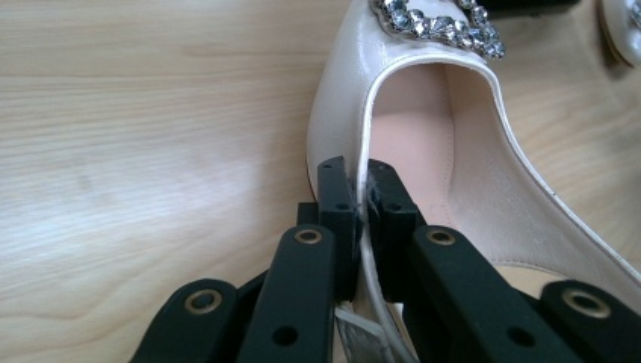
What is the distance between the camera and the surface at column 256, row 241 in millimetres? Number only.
156

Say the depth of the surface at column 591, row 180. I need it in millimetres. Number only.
279

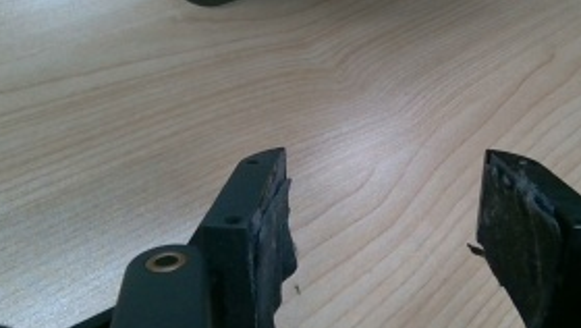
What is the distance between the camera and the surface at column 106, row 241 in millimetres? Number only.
140

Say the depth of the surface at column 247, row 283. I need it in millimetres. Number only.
76

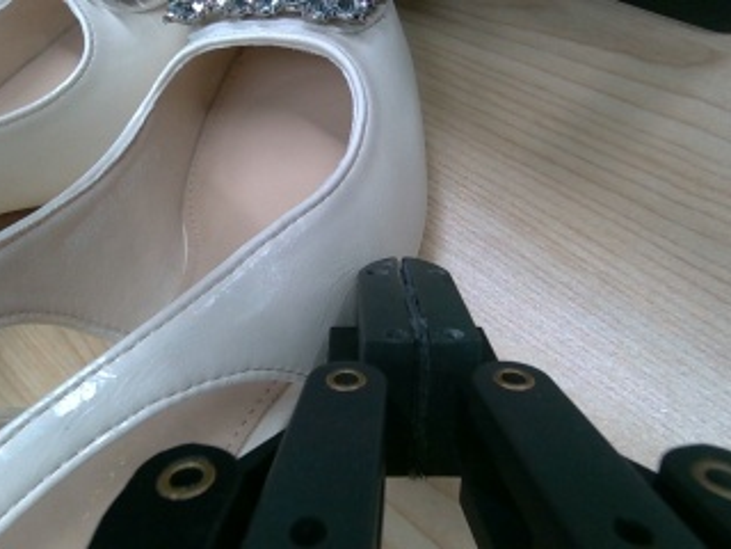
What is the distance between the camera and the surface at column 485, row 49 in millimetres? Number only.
151

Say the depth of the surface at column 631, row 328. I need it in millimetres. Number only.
117

